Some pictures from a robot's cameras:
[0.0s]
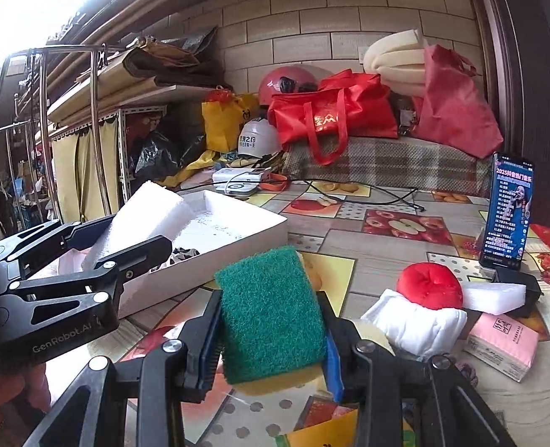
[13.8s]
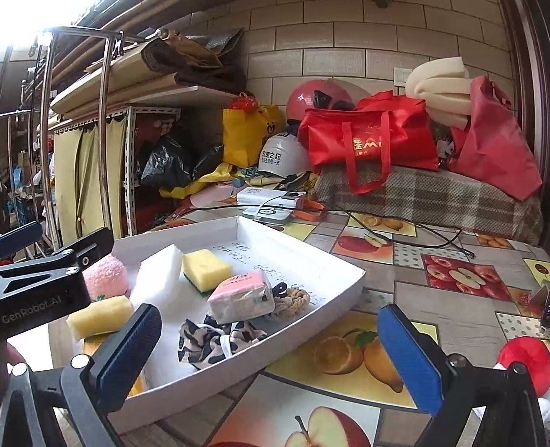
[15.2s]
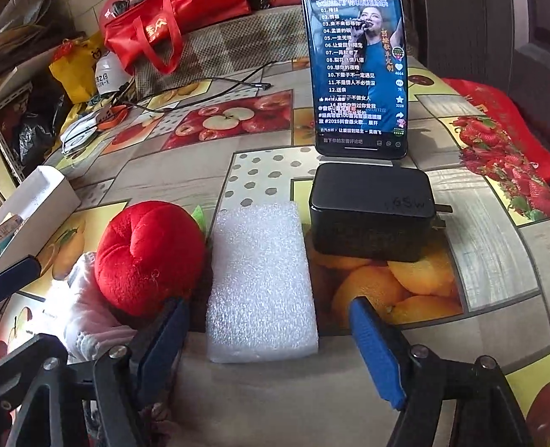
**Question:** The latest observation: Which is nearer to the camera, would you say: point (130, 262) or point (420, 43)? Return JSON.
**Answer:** {"estimate": "point (130, 262)"}

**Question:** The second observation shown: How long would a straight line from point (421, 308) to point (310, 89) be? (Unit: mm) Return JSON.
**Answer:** {"estimate_mm": 776}

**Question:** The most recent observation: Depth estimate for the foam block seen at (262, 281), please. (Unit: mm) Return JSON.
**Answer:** {"estimate_mm": 118}

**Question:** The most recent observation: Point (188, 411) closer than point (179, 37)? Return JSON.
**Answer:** {"estimate": true}

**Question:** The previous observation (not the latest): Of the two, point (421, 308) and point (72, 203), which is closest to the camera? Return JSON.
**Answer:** {"estimate": "point (421, 308)"}

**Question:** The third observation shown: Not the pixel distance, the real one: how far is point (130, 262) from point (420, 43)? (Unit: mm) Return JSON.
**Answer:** {"estimate_mm": 675}

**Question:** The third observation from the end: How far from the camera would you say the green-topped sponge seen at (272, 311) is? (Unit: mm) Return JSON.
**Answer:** {"estimate_mm": 98}

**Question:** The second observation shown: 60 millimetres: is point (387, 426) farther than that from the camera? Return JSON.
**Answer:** {"estimate": true}

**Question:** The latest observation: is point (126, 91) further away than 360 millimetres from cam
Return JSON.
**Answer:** {"estimate": true}

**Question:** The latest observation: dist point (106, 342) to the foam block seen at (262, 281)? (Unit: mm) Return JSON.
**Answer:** {"estimate_mm": 79}

